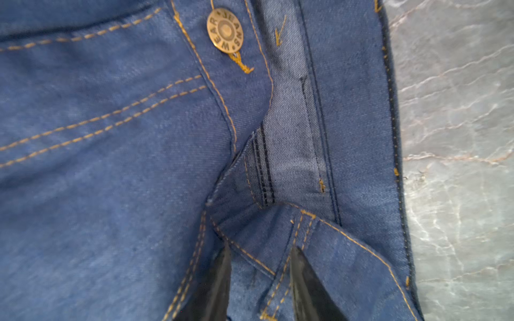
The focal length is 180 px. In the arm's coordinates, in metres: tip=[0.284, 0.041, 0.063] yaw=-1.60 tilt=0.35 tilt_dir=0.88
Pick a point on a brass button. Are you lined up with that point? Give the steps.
Brass button: pixel (223, 25)
Where the gripper would land: (266, 229)
Gap right in the image: about -0.022 m
Gap up in the image: about 0.109 m
Image right, in the arm's axes = (cos(yaw), sin(yaw)) = (cos(-1.60), sin(-1.60)) = (-0.029, -1.000)
Image up, in the arm's axes = (-sin(yaw), cos(yaw)) = (1.000, -0.029)
Move = gap right * image right + gap up * image up = -0.022 * (-0.029, -1.000) + 0.109 * (1.000, -0.029) = (0.110, 0.019) m
Target = tip + move = (0.284, 0.041) + (0.110, 0.019) = (0.394, 0.060) m
Length of the move = sqrt(0.110^2 + 0.019^2) = 0.112 m
Lined up (within 0.02 m)? 0.112 >= 0.02, so no
